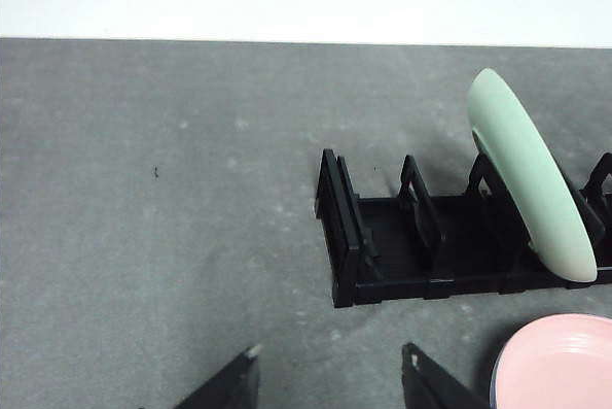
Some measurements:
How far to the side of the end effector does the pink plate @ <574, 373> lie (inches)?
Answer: The arm's lateral step to align the jaws with the pink plate @ <574, 373> is 7.8in to the right.
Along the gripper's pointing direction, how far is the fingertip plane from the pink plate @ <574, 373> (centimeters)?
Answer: Looking down the gripper's axis, the fingertips are behind the pink plate @ <574, 373> by 22.2cm.
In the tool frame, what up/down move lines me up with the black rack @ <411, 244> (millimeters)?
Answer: For the arm to point straight at the black rack @ <411, 244>, its up/down shift in gripper coordinates is 84mm down.
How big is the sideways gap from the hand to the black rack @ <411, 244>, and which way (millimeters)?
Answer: In the left-right direction, the black rack @ <411, 244> is displaced from the claw by 77mm to the right.
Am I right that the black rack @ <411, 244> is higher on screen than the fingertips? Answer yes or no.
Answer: Yes.
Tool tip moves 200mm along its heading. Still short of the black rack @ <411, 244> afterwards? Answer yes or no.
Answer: Yes
